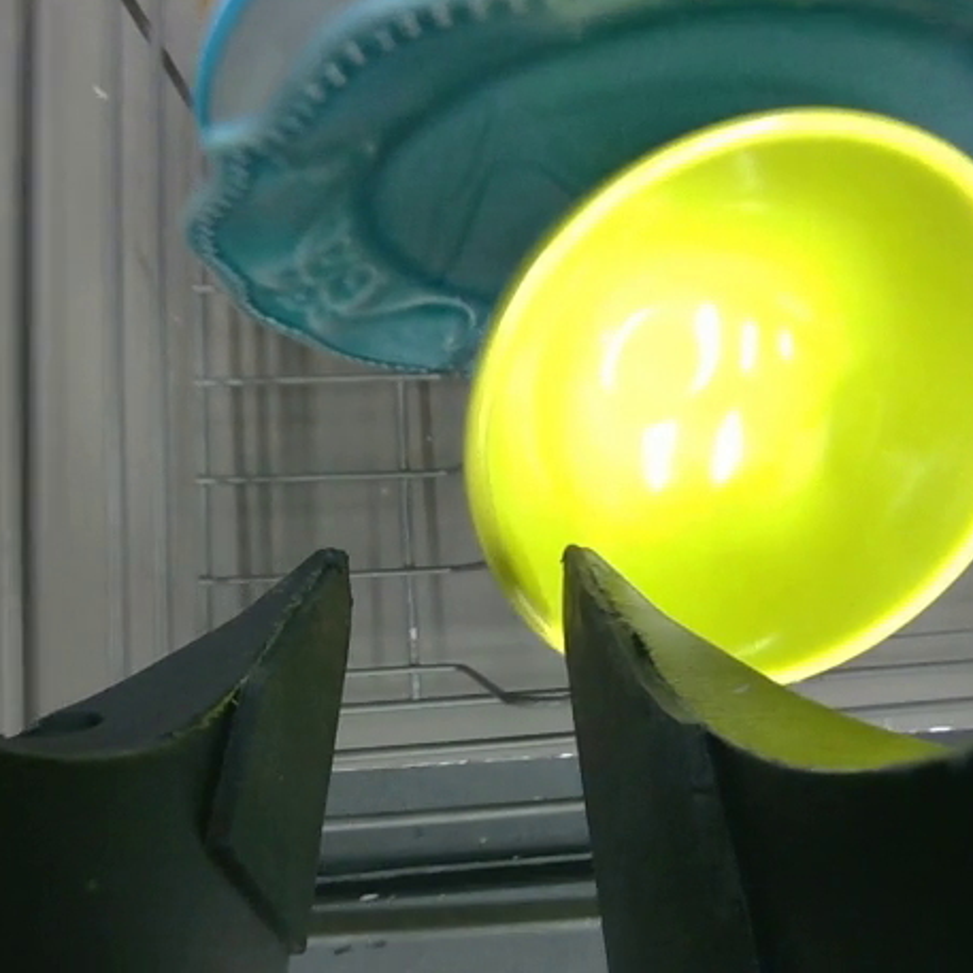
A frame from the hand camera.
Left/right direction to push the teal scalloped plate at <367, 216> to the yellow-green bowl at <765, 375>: right.
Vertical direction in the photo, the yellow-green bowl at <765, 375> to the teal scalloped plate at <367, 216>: up.
